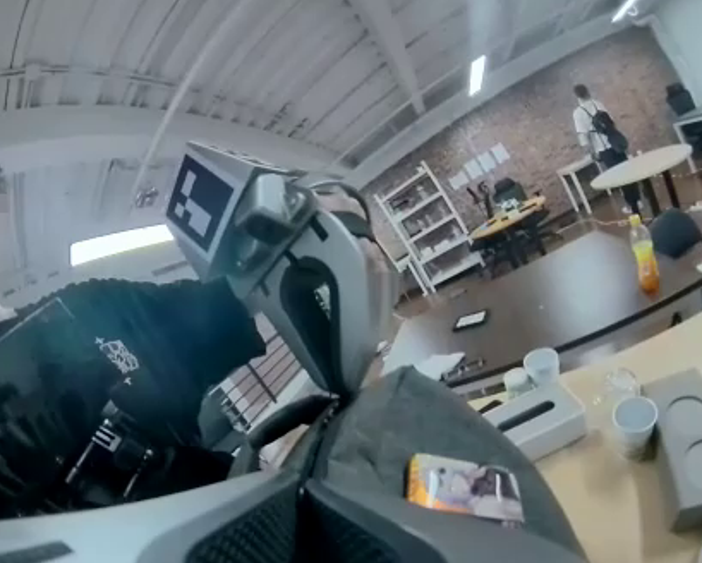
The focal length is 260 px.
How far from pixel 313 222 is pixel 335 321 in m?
0.062

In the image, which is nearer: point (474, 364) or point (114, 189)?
point (474, 364)

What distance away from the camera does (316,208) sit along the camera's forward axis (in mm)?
158

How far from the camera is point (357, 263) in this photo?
146 millimetres

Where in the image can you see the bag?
(440, 419)

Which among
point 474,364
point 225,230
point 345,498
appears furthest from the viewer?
point 474,364

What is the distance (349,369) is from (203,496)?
10.6cm

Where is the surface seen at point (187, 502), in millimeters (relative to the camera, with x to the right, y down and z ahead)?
(-45, 62, 47)

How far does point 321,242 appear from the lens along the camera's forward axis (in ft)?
0.521

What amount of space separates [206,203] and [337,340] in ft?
0.408

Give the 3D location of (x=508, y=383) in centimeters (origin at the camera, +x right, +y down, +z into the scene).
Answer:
(34.1, 19.7, 49.0)

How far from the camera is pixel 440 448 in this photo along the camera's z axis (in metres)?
0.134

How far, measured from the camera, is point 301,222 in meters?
0.161

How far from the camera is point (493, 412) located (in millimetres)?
463

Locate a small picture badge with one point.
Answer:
(467, 488)

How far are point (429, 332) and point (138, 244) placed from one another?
6.791 feet

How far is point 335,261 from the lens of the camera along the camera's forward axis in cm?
15.4

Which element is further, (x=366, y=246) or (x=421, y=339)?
(x=421, y=339)

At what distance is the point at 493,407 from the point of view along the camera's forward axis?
537 millimetres
